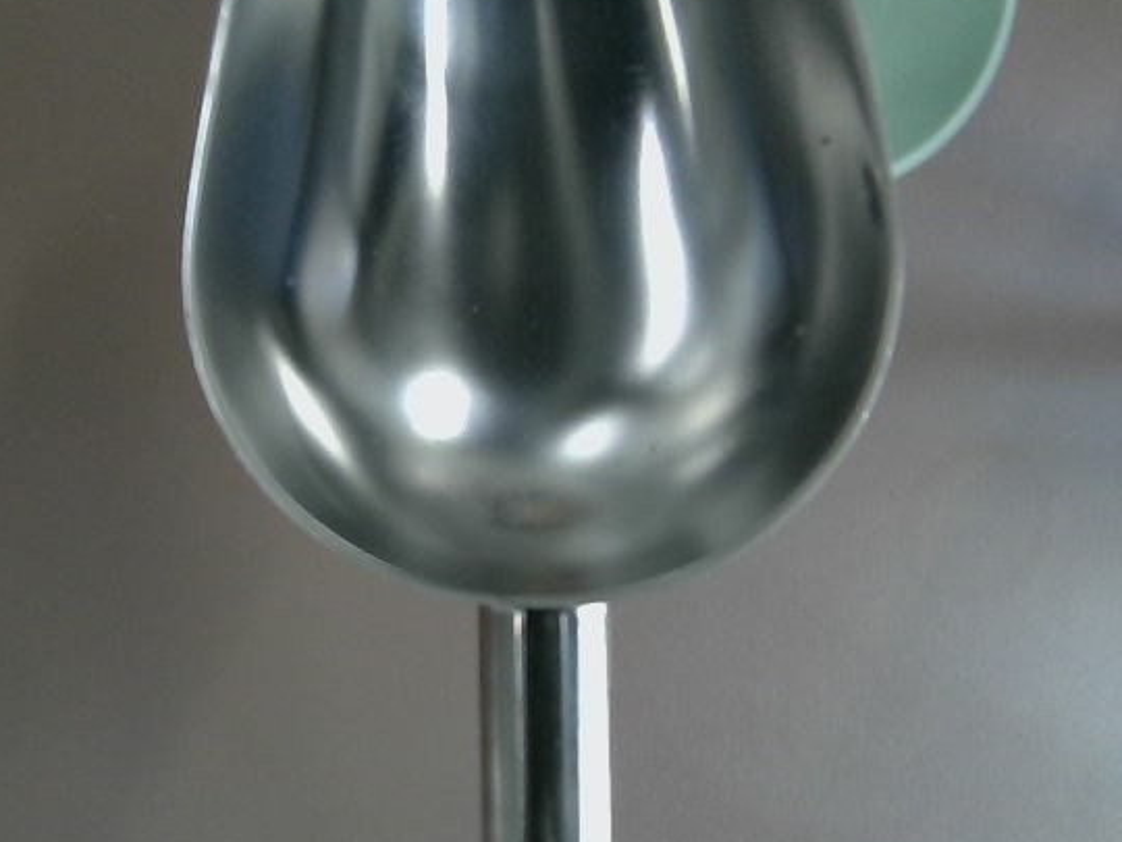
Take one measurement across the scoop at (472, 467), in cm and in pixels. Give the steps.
Actual size ≈ 7.6 cm
Opposite edges: (248, 467), (823, 467)
Apparent size = 823 - 248 = 575 px
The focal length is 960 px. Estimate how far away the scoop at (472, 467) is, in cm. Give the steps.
Distance from the camera = focal length * actual size / apparent size = 960 * 7.6 / 575 = 12.7 cm
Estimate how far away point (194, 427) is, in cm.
33.1
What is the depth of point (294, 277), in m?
0.13
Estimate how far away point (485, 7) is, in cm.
12.8
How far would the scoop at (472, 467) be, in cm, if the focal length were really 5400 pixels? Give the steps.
Distance from the camera = focal length * actual size / apparent size = 5400 * 7.6 / 575 = 71.4 cm
